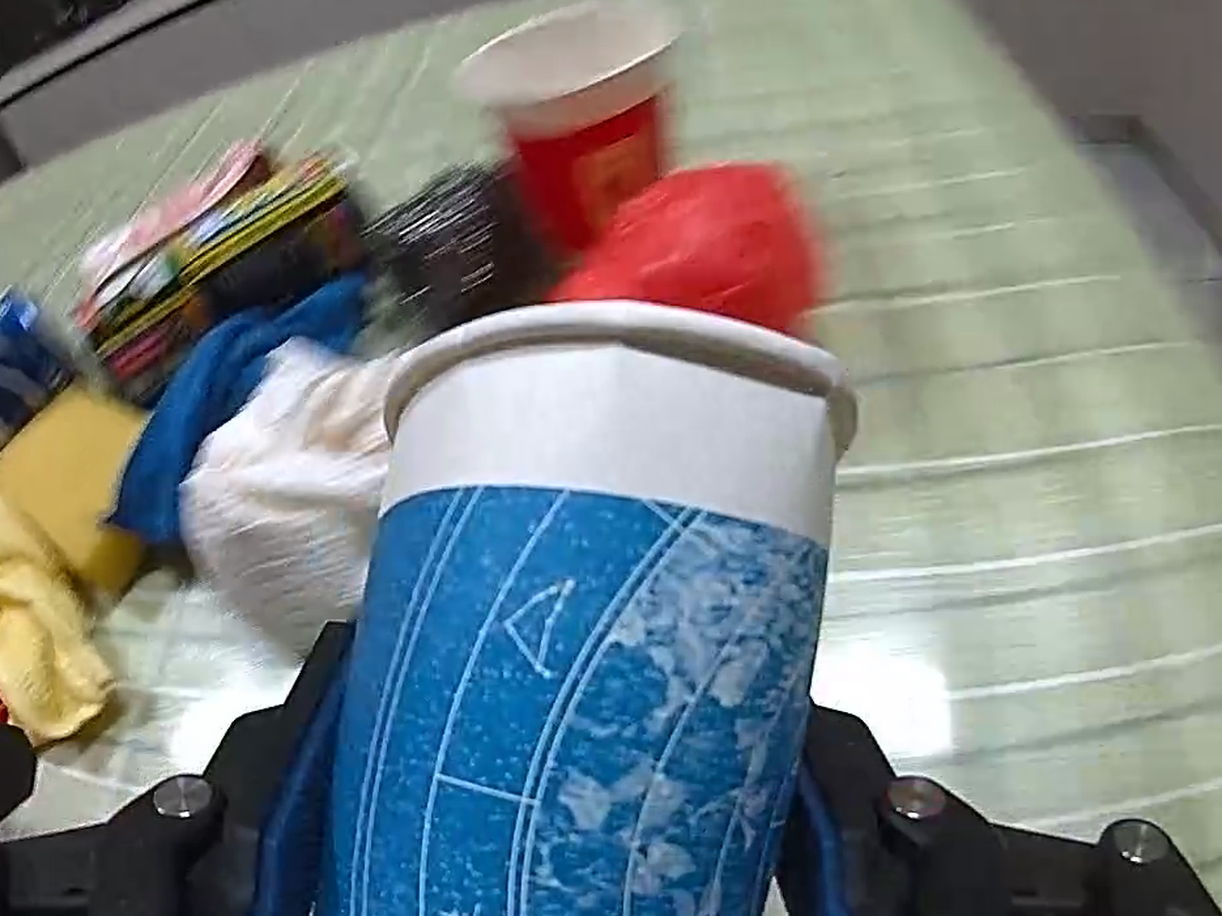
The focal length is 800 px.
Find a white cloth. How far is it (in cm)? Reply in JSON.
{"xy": [286, 514], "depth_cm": 20.1}
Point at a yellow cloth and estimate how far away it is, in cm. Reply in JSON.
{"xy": [11, 603], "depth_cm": 22.5}
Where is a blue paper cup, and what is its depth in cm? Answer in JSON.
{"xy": [573, 708], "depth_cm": 7.3}
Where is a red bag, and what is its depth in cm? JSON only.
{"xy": [703, 252], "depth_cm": 20.8}
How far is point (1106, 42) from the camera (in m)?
1.375
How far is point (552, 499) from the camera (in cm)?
8.0
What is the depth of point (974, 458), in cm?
20.2
